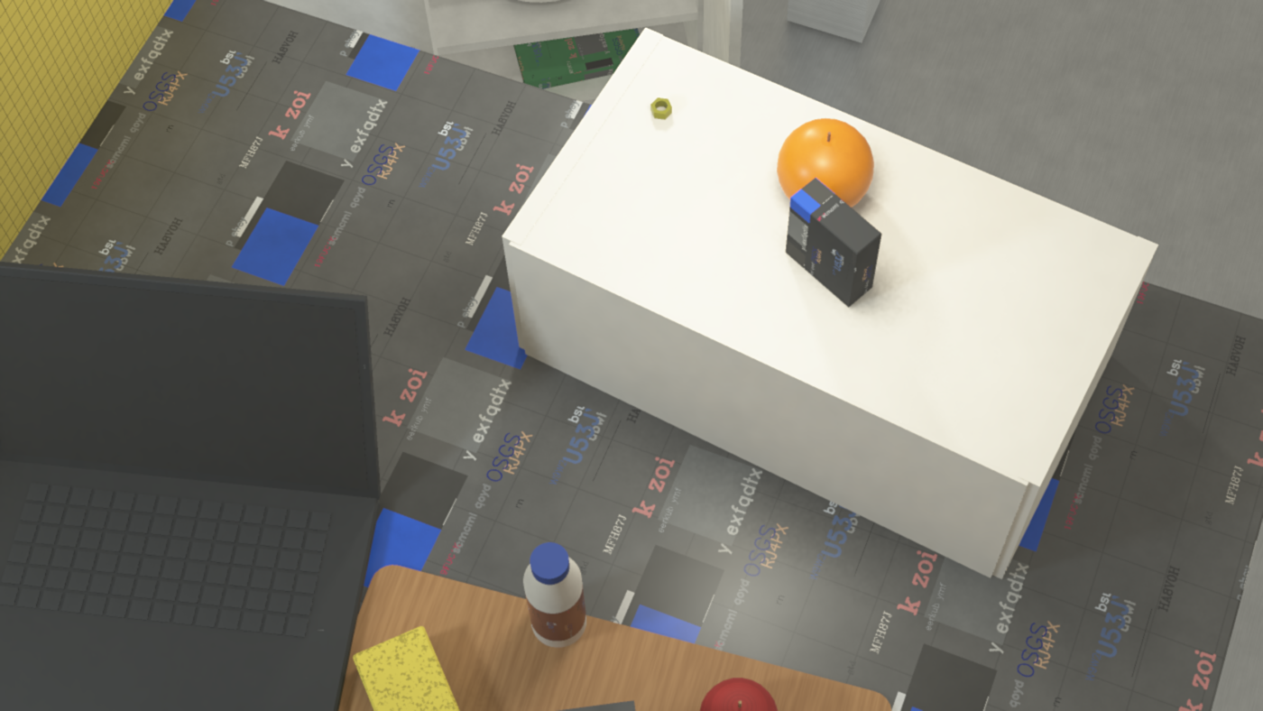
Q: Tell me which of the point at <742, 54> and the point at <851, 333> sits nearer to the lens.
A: The point at <851, 333>.
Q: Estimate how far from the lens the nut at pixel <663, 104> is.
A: Approximately 5.1 ft.
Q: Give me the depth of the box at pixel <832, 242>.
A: Approximately 4.6 ft.
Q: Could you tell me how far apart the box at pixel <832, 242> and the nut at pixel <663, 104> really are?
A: Approximately 0.8 ft.
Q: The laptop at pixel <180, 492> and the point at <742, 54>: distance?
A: Approximately 5.1 ft.
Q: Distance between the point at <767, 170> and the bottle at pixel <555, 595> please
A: Approximately 1.3 ft.
